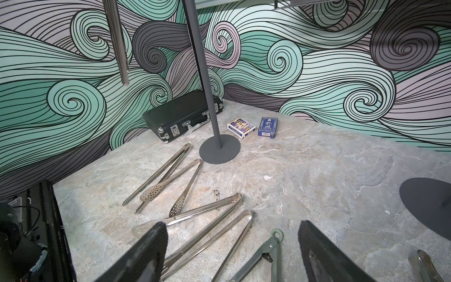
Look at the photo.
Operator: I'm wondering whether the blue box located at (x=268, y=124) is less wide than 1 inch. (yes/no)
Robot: no
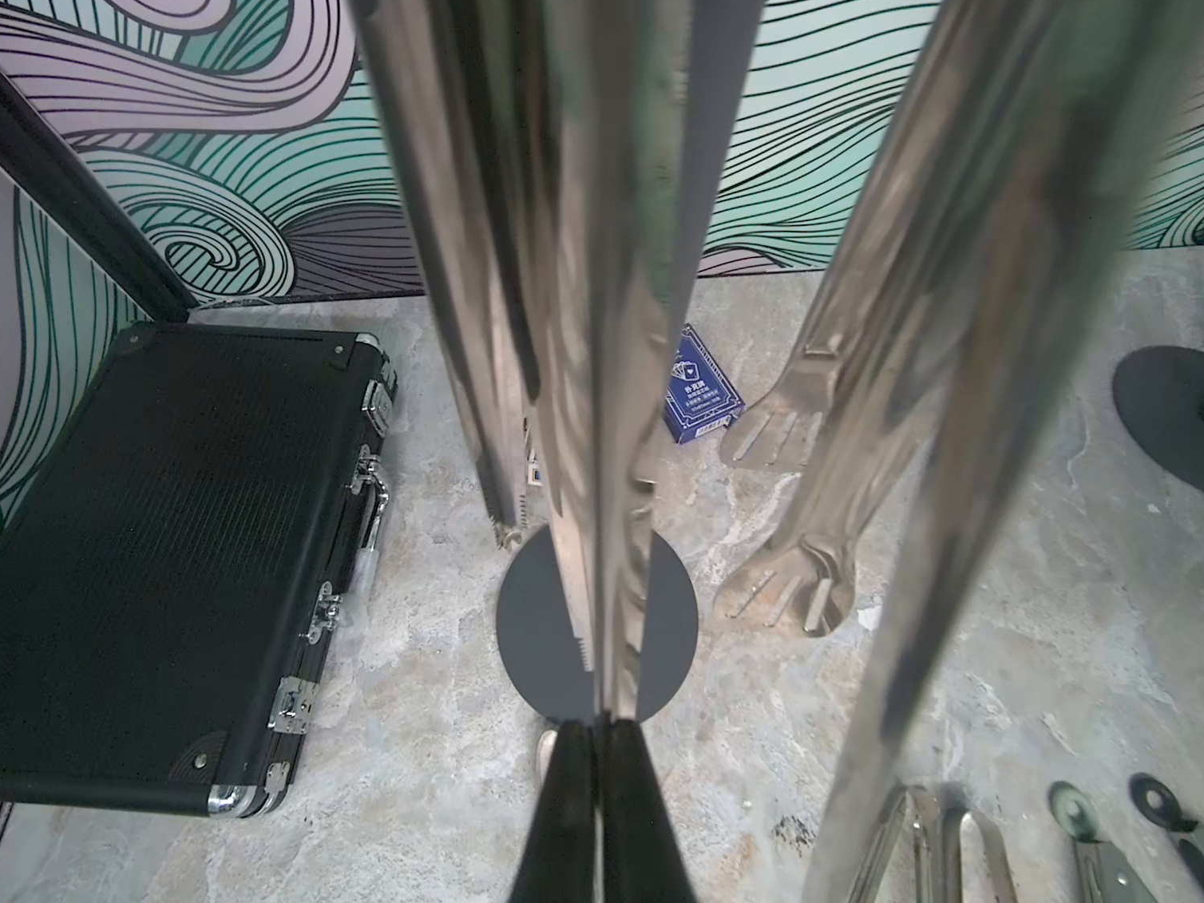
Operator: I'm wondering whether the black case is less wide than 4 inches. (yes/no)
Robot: no
